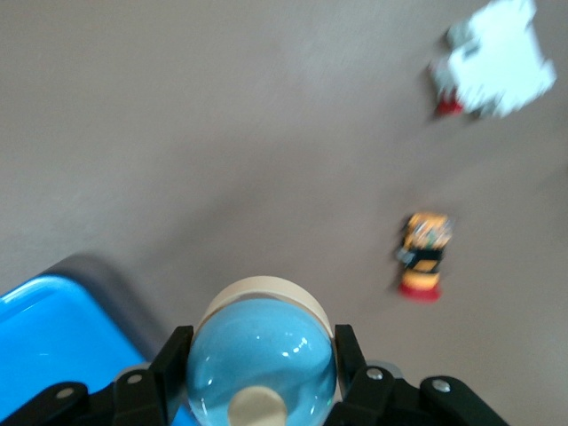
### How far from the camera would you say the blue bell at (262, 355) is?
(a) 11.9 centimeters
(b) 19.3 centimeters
a

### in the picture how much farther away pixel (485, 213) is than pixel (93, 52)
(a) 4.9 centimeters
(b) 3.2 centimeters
a

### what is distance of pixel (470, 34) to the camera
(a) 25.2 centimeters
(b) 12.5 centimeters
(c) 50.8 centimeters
a

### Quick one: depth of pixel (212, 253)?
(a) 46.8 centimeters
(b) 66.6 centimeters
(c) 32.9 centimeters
c

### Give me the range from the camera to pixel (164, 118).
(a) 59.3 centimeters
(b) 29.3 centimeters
b

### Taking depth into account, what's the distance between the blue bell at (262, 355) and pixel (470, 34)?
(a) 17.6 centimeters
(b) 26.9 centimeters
b

